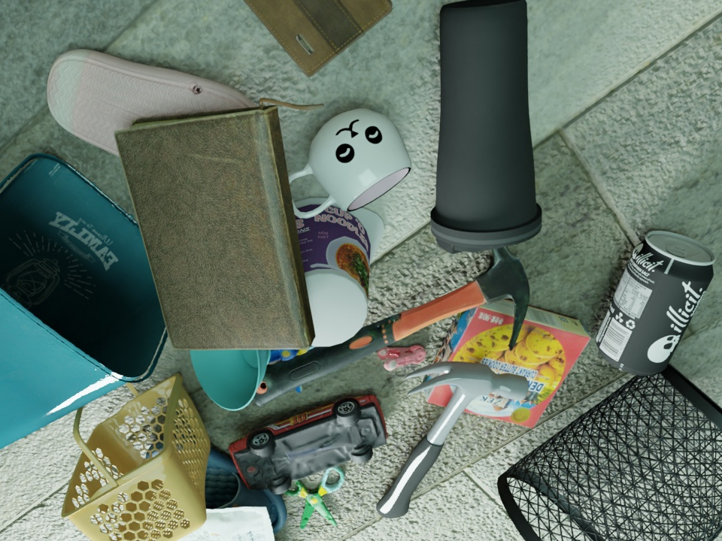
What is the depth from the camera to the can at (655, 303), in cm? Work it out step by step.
Edges: (686, 237), (620, 369)
True span across the line of sight ~ 16.2 cm
Span in the image = sqrt((686 - 620)**2 + (369 - 237)**2) = 148 px
Focal length ~ 690 px
Distance from the camera = focal length * true span / span in the image = 690 * 16.2 / 148 = 75.5 cm
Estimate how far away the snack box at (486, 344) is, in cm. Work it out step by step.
Edges: (442, 345), (566, 376)
True span across the line of sight ~ 14.9 cm
Span in the image = sqrt((566 - 442)**2 + (376 - 345)**2) = 128 px
Distance from the camera = focal length * true span / span in the image = 690 * 14.9 / 128 = 80.3 cm
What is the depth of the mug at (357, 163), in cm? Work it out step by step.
Edges: (294, 207), (407, 151)
True span across the line of sight ~ 11.7 cm
Span in the image = sqrt((407 - 294)**2 + (207 - 151)**2) = 126 px
Distance from the camera = focal length * true span / span in the image = 690 * 11.7 / 126 = 64.1 cm
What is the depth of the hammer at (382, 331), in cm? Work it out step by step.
Edges: (252, 402), (522, 263)
True span across the line of sight ~ 33.1 cm
Span in the image = sqrt((522 - 252)**2 + (402 - 263)**2) = 304 px
Distance from the camera = focal length * true span / span in the image = 690 * 33.1 / 304 = 75.1 cm
